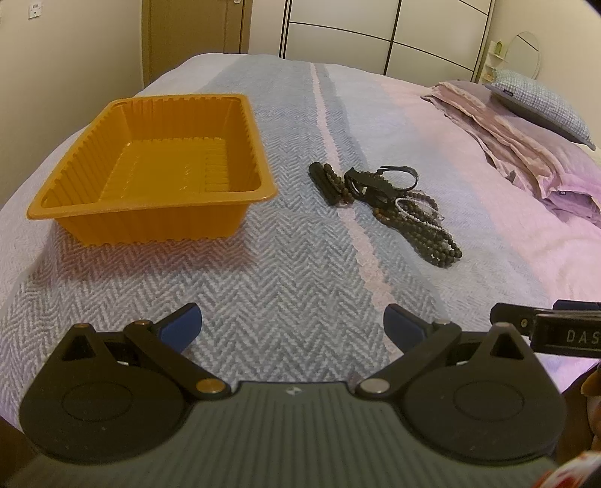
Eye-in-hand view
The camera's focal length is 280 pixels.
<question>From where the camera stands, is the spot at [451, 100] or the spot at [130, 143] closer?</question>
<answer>The spot at [130, 143] is closest.</answer>
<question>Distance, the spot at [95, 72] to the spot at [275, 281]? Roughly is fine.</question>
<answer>1.99 m or so.</answer>
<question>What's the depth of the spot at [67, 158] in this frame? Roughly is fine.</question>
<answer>Approximately 0.20 m.</answer>
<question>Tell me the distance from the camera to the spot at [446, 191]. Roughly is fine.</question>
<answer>I'd say 0.42 m.</answer>
